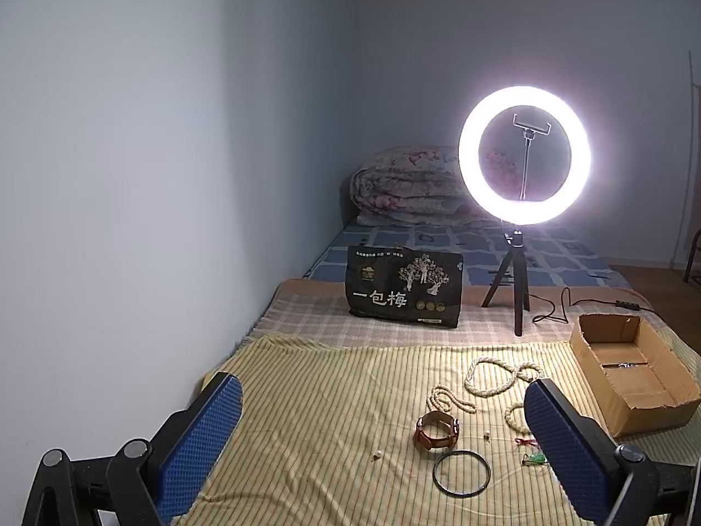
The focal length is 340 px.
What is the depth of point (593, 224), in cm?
179.7
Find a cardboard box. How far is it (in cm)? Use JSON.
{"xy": [644, 390], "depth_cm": 43.1}
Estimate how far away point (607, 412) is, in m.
0.395
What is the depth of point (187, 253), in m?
0.474
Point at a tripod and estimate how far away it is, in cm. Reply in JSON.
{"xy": [515, 258], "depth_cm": 64.5}
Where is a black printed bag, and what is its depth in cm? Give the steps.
Location: (401, 285)
Edge pixels: (345, 279), (461, 290)
Apparent size = sqrt((461 - 345)**2 + (290 - 279)**2) = 117 px
Real size ~ 23.7 cm
Depth = focal length * real size / apparent size = 340 * 23.7 / 117 = 68.9 cm
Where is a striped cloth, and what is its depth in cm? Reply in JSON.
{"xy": [294, 522], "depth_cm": 30.2}
